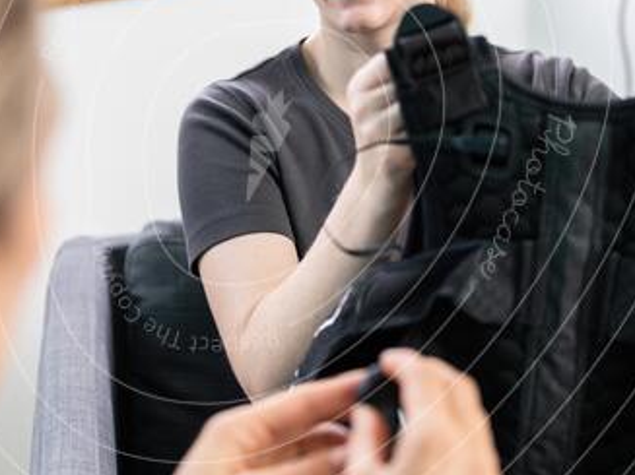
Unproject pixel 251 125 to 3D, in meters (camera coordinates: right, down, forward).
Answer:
(-0.03, -0.06, 0.68)

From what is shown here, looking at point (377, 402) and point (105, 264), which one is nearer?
point (377, 402)

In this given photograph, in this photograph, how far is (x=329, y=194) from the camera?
637 millimetres

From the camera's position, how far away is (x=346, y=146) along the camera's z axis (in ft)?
2.01

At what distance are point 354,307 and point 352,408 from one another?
0.15 ft

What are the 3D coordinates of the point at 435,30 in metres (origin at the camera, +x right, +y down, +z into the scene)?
(0.05, -0.09, 0.57)

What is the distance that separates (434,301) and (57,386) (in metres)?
0.25

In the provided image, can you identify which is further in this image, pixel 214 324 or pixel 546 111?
pixel 214 324

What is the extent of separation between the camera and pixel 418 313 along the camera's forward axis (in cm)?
58

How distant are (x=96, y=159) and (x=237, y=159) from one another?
0.12 m

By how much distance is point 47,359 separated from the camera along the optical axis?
0.77m

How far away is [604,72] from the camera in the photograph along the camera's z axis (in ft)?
2.39

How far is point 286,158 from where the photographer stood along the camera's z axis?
664 mm

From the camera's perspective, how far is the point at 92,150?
0.75 meters

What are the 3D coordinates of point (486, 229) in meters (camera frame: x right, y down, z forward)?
(0.07, 0.00, 0.58)

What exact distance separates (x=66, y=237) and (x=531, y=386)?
1.14 feet

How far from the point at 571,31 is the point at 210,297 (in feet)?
0.90

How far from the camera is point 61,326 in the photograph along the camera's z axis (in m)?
0.79

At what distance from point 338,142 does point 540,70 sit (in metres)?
0.10

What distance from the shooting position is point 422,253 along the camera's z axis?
23.1 inches

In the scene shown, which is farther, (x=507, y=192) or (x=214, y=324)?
(x=214, y=324)
